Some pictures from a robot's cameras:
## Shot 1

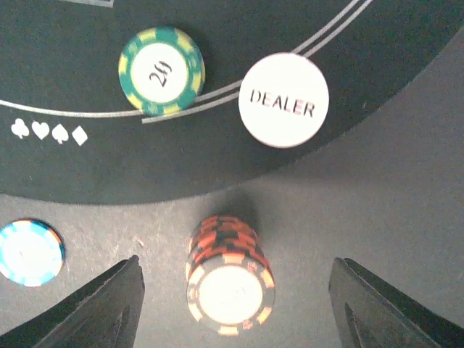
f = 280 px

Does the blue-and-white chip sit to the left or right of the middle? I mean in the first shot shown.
Left
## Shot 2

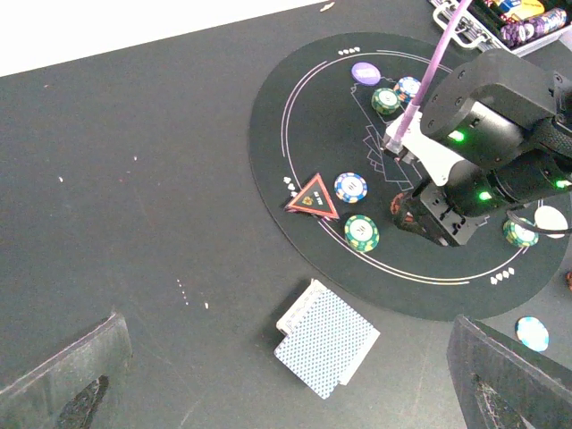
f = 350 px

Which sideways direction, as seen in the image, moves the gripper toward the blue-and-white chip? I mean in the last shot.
Right
